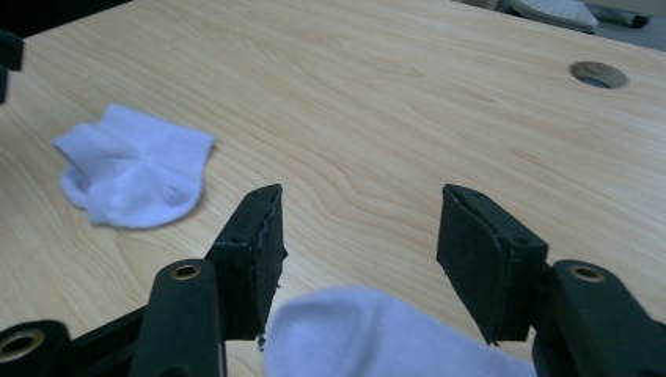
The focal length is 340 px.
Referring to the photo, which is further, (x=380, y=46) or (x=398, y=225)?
(x=380, y=46)

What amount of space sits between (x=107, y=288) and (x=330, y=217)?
5.30 inches

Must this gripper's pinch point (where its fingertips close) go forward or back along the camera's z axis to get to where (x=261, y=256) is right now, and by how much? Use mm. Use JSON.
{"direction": "back", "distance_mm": 36}

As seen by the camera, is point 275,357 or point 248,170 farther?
point 248,170

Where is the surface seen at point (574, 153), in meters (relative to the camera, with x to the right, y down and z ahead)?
(0.182, -0.026, 0.255)

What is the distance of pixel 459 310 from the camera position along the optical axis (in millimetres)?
179

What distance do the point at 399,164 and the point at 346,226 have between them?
6.9 cm

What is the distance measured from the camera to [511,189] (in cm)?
23.3

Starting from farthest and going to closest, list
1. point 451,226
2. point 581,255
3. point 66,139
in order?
point 66,139 > point 581,255 > point 451,226

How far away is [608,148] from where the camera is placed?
25.7 centimetres

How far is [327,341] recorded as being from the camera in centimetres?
16.4

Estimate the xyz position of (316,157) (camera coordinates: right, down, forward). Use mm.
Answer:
(-12, -23, 257)

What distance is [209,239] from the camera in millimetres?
211

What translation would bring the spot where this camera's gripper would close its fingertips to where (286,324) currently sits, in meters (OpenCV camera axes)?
(-0.032, 0.061, 0.057)

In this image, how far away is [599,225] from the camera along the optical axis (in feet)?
0.694

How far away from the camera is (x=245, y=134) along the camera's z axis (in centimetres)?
27.8

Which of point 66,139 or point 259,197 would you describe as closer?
point 259,197

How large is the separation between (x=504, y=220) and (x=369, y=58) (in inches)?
12.17

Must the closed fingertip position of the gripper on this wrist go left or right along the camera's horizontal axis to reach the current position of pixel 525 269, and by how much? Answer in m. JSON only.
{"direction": "right", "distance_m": 0.030}

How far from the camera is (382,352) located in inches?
6.36

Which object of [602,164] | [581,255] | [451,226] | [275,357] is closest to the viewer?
[451,226]

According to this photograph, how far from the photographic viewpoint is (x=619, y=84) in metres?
0.314

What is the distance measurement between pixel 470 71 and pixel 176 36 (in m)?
0.329

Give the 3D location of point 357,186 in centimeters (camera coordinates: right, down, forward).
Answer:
(1.7, -0.1, 23.8)

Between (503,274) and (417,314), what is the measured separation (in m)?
0.116

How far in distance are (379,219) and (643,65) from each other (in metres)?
0.332

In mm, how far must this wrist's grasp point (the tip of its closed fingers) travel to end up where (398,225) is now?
109
